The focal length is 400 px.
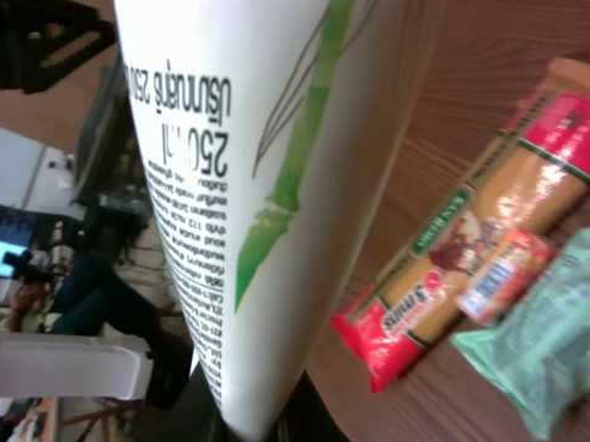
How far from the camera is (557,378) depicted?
0.28 metres

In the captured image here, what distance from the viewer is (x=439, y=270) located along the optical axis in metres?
0.36

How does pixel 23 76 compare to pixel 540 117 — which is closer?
pixel 23 76

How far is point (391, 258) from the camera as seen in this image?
442mm

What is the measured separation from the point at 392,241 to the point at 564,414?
207mm

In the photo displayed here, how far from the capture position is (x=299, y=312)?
6.6 cm

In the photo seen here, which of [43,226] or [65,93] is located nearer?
[65,93]

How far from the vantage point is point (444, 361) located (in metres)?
0.36

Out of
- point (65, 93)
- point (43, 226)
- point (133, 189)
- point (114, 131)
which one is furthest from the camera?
point (43, 226)

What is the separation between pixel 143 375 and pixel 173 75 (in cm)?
45.5

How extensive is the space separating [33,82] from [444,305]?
381 millimetres

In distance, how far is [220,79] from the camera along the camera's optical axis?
0.174 feet

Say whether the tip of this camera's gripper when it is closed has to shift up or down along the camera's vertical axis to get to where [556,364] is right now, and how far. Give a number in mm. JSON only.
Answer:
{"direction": "down", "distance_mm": 61}

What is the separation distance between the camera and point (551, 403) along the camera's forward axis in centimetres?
27.6

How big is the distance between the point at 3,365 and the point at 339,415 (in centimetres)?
34.4

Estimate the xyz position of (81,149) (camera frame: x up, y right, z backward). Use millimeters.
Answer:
(140, -414, -735)

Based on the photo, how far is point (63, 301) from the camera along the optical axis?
5.956ft

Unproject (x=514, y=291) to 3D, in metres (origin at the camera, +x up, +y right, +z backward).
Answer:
(-0.050, 0.155, -0.298)

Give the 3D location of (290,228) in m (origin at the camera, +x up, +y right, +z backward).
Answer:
(-0.001, -0.001, -0.060)

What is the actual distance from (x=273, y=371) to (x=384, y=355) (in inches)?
13.25

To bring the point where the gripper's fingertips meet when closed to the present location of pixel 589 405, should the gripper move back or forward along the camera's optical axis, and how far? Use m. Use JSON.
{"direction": "forward", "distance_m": 0.190}

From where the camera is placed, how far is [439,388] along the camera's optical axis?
362 mm

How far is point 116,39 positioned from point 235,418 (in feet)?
1.14

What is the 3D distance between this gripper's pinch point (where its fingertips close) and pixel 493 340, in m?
0.27

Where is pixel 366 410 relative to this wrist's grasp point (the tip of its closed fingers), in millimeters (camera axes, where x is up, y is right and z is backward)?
(-157, 81, -314)

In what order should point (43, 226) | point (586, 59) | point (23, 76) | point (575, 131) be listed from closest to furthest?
point (23, 76), point (575, 131), point (586, 59), point (43, 226)

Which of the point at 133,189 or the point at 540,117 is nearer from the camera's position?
the point at 540,117
